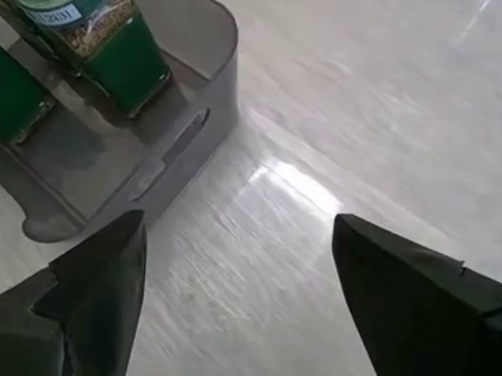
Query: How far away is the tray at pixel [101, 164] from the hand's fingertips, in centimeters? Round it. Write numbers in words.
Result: twenty centimetres
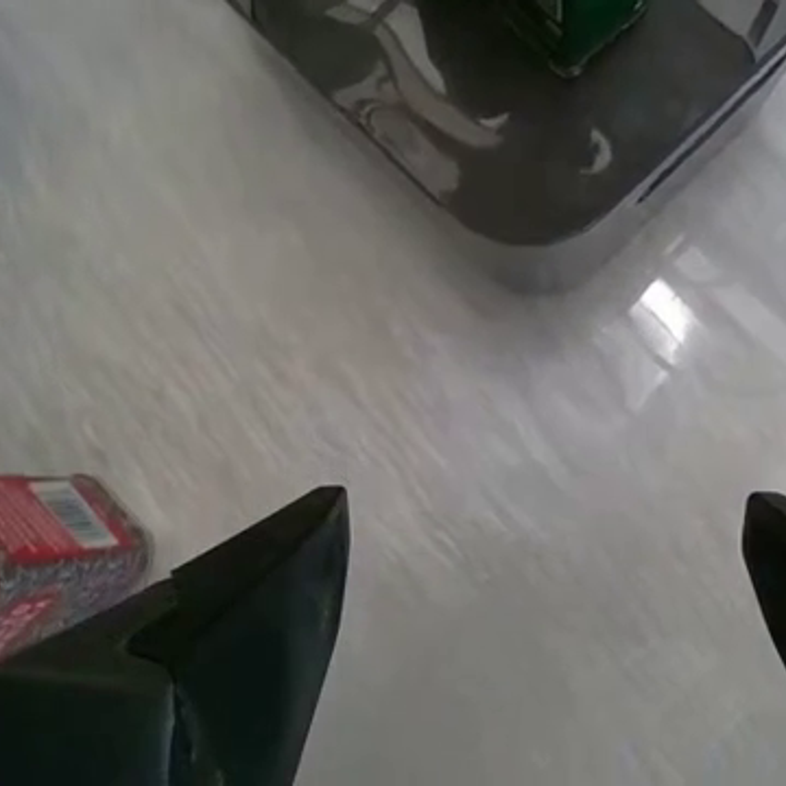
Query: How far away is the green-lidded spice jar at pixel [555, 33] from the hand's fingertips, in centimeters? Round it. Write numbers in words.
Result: nineteen centimetres
